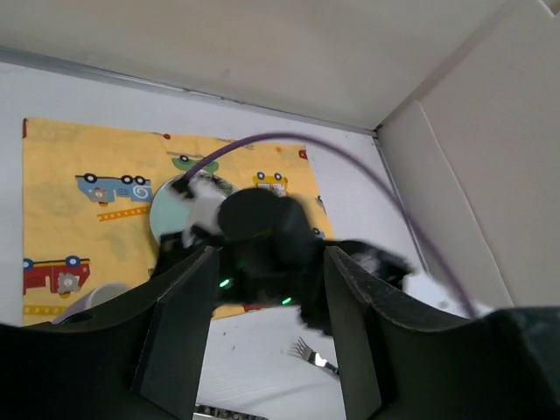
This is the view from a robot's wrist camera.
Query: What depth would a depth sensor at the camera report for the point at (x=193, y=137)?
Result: 0.693 meters.
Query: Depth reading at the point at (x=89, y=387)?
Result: 0.058 meters.
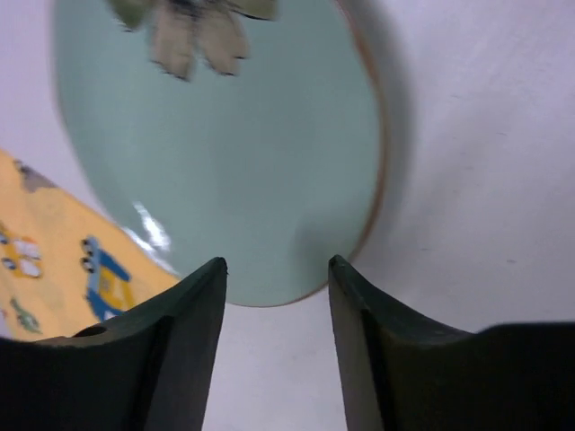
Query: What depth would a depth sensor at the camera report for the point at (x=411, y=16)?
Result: 0.129 meters.
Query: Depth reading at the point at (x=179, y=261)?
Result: 0.260 meters.
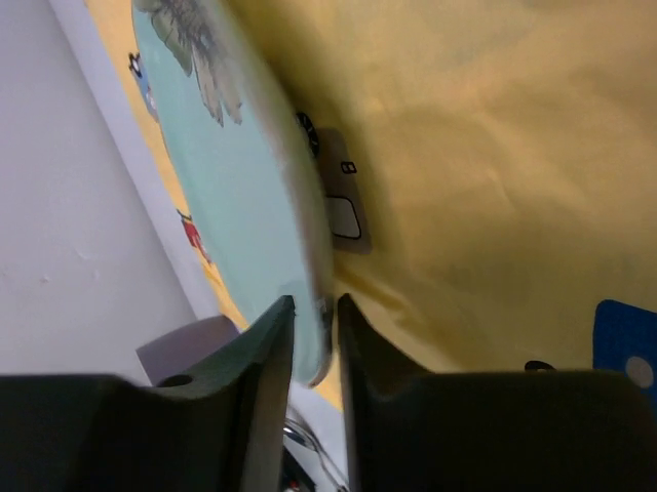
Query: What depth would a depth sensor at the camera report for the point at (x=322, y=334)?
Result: 0.149 meters.
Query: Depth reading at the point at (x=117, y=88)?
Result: 0.414 meters.
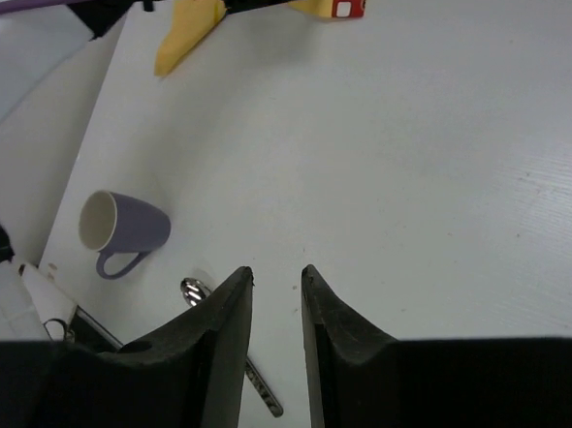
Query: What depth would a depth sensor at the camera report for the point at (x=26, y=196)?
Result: 0.721 meters.
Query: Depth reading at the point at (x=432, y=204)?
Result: 0.394 meters.
